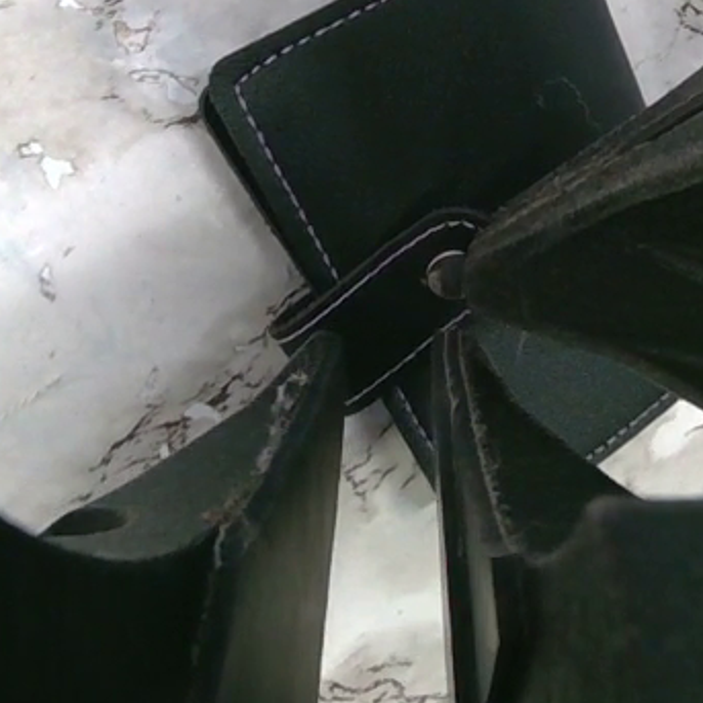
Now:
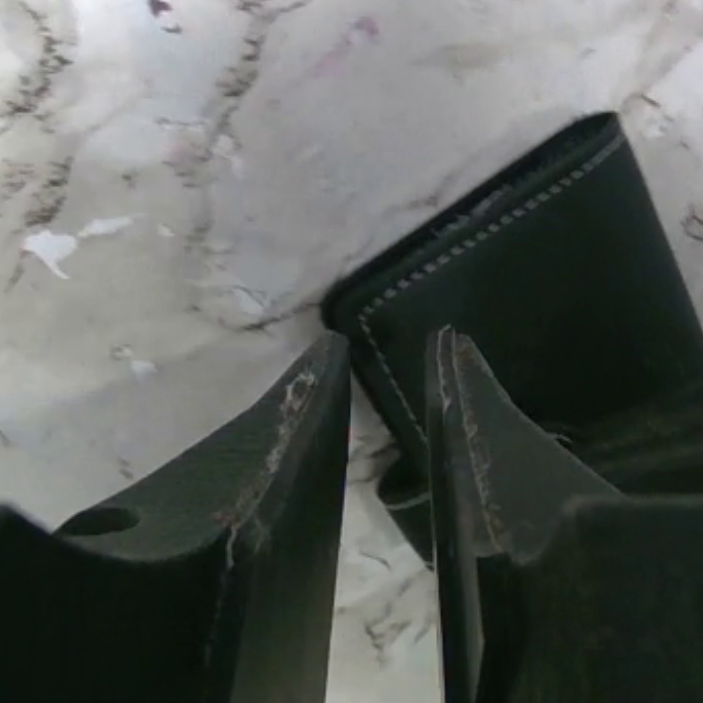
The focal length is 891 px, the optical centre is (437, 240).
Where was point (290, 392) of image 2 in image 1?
on the gripper
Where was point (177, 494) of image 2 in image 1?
on the gripper
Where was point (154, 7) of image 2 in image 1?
out of view
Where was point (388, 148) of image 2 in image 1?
out of view
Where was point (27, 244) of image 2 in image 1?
out of view
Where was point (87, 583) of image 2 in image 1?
on the gripper
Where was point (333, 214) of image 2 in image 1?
out of view
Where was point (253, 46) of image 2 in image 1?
out of view
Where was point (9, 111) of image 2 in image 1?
out of view
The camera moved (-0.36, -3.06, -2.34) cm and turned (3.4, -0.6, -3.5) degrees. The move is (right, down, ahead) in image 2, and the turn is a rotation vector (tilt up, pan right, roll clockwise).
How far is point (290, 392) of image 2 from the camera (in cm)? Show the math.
Match in image 1: it moves with the camera, so can't triangulate
Depth ≈ 11.4 cm
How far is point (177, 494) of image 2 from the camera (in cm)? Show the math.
Match in image 1: it moves with the camera, so can't triangulate
Depth ≈ 8.0 cm
